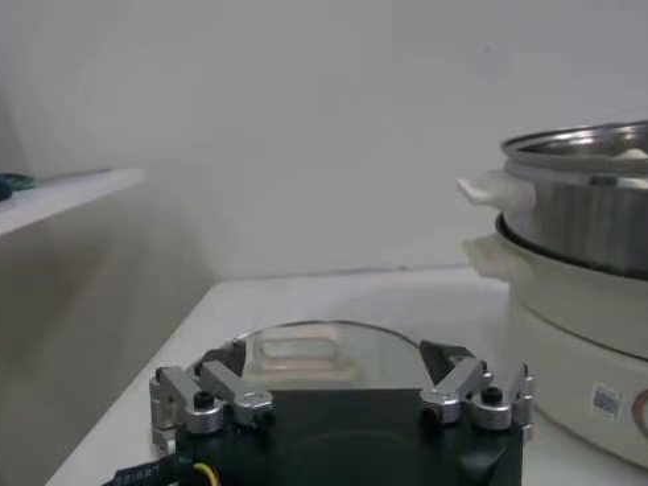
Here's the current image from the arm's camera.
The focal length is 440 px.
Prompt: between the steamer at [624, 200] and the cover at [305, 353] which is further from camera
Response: The cover.

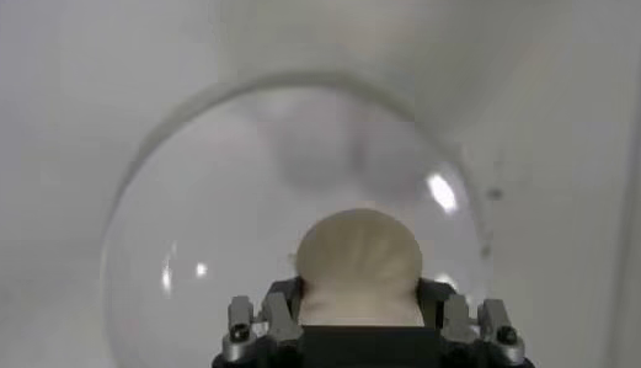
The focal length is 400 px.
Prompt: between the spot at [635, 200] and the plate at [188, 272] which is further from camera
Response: The spot at [635, 200].

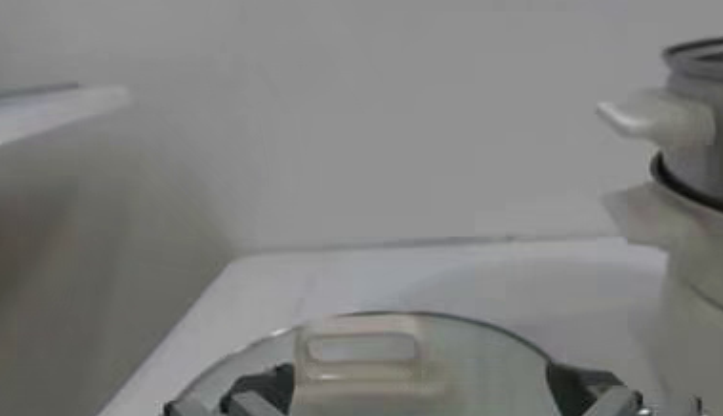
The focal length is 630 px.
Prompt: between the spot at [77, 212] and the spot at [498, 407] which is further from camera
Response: The spot at [77, 212].

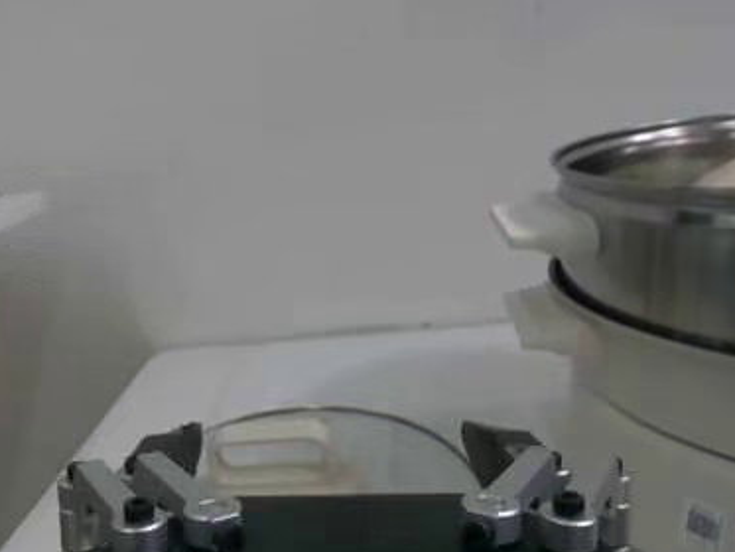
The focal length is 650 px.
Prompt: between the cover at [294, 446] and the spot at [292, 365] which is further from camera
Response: The spot at [292, 365].

